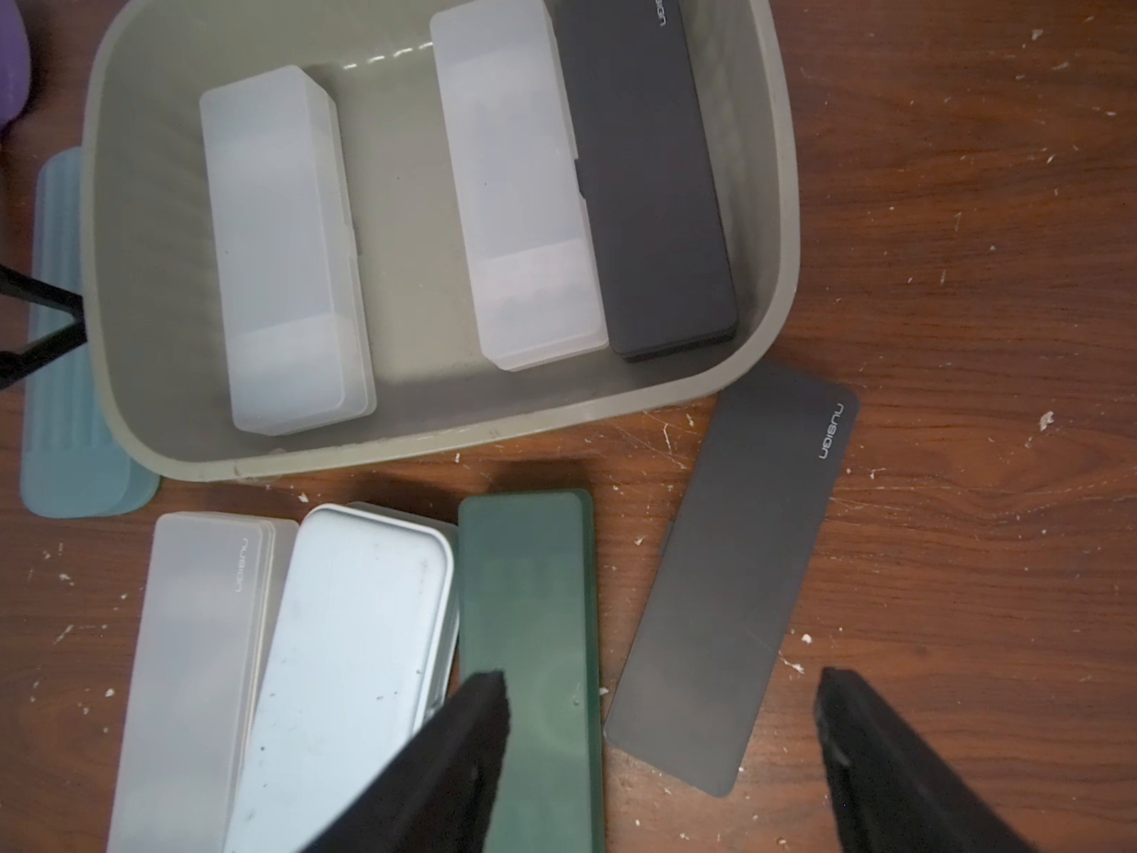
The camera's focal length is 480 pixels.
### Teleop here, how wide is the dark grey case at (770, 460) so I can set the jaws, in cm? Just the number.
6.8

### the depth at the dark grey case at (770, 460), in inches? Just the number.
9.6

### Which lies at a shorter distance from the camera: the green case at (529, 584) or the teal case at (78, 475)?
green case

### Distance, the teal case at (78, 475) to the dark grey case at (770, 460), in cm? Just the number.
41.9

